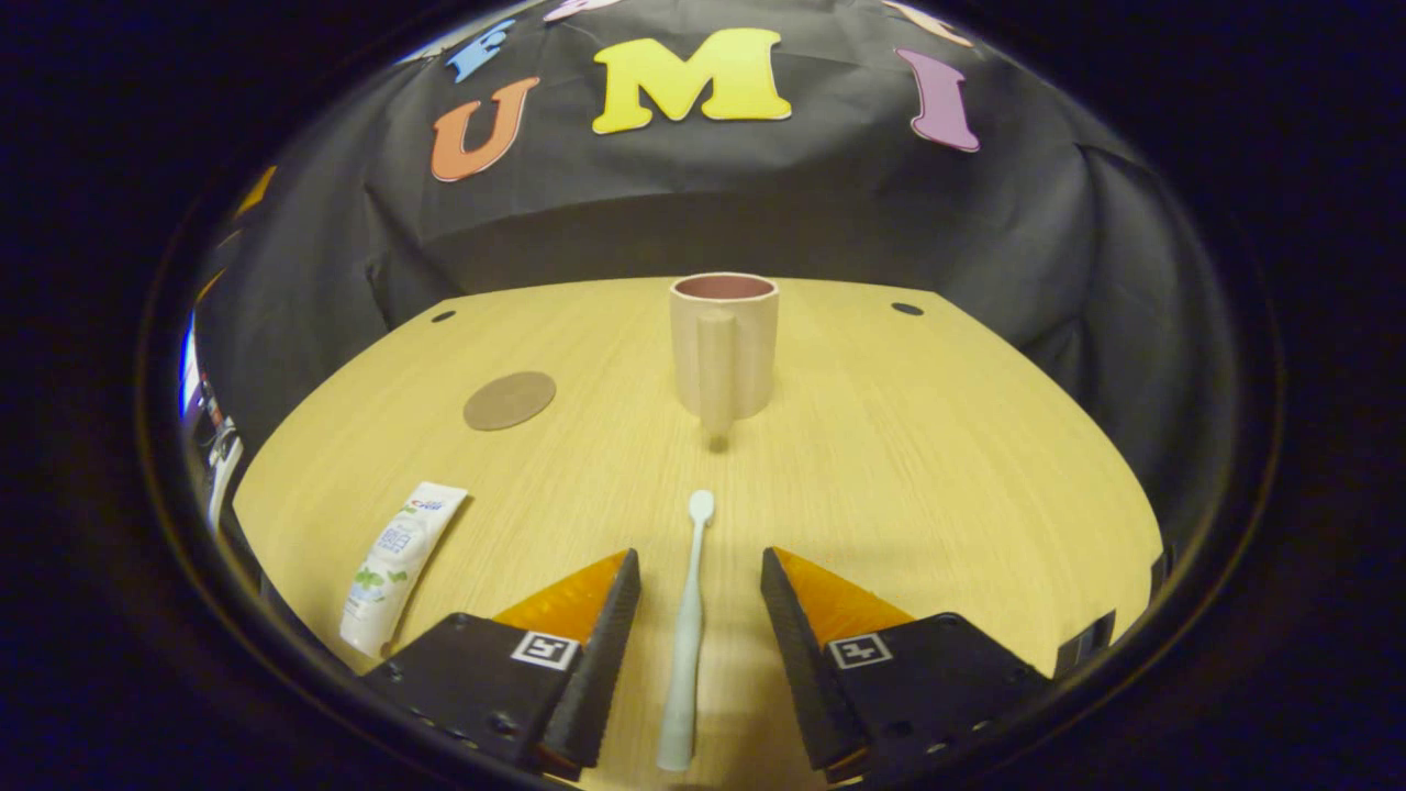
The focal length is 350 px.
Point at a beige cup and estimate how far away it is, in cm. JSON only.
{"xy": [725, 303], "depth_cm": 20.3}
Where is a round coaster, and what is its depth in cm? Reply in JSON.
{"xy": [510, 399], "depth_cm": 28.4}
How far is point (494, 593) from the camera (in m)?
0.135
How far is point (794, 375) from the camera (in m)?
0.314
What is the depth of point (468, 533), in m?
0.166
